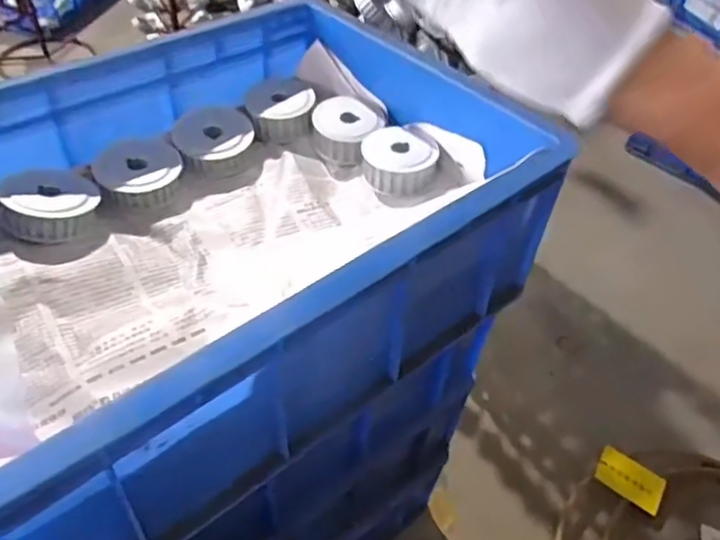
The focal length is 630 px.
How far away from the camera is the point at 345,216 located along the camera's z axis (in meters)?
0.474

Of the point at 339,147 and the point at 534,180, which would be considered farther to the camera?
the point at 339,147

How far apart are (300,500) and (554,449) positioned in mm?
521

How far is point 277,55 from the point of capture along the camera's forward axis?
557 mm

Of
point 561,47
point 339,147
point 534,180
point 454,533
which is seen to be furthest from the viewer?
point 454,533

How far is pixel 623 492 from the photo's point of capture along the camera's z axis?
0.846 meters

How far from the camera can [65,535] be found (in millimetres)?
297

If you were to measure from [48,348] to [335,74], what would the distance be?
0.327 metres

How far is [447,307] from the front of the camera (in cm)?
45.1

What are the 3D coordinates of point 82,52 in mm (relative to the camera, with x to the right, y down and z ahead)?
(-673, -527, 1532)

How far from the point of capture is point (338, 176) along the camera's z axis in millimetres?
519

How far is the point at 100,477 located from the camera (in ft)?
0.935

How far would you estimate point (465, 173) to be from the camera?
49.3 cm

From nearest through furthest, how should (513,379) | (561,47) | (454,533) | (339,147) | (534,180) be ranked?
(561,47), (534,180), (339,147), (454,533), (513,379)

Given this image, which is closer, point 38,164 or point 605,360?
point 38,164

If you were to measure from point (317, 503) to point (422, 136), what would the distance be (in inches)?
12.24

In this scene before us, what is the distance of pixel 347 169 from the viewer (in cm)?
52.3

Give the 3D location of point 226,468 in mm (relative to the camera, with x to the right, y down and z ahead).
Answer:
(-86, 128, 407)

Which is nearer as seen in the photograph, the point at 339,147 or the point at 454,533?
the point at 339,147

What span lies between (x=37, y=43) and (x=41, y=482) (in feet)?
4.962

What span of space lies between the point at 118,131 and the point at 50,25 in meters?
1.113

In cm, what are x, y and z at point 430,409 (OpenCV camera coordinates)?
(6.7, 13.4, 60.6)

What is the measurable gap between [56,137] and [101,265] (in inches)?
4.53
